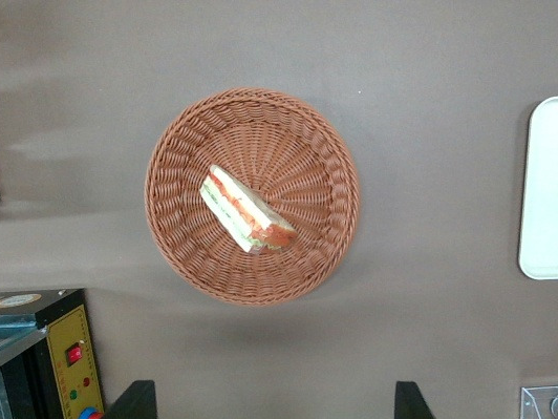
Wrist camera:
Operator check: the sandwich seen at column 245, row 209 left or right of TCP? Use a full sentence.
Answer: From the hand's current position, the sandwich seen at column 245, row 209 is to the left.
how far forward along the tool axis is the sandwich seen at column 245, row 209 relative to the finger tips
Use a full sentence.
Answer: Depth-wise, along the approach, the sandwich seen at column 245, row 209 lies in front of the fingers by 35.8 cm.
